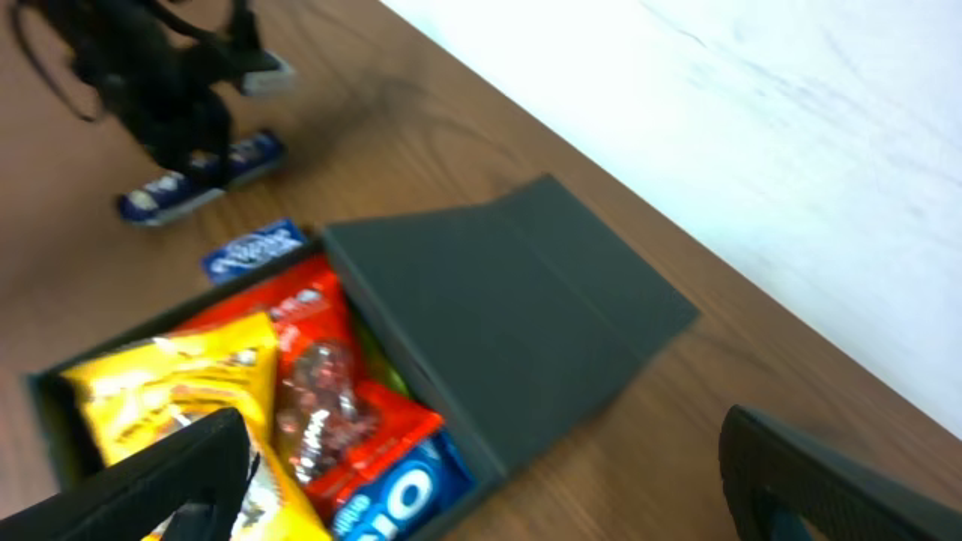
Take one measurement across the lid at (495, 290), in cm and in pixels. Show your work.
True size ≈ 20.5 cm
Edge pixels: (420, 215), (606, 401)
Apparent size = √((606 − 420)² + (401 − 215)²) = 263 px
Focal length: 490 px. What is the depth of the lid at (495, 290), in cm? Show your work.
Depth = focal length × true size ÷ apparent size = 490 × 20.5 ÷ 263 = 38.2 cm
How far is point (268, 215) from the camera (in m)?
0.44
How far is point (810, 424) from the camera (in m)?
0.38
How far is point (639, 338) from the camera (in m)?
0.40
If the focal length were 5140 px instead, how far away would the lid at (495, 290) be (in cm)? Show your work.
Depth = focal length × true size ÷ apparent size = 5140 × 20.5 ÷ 263 = 400.6 cm
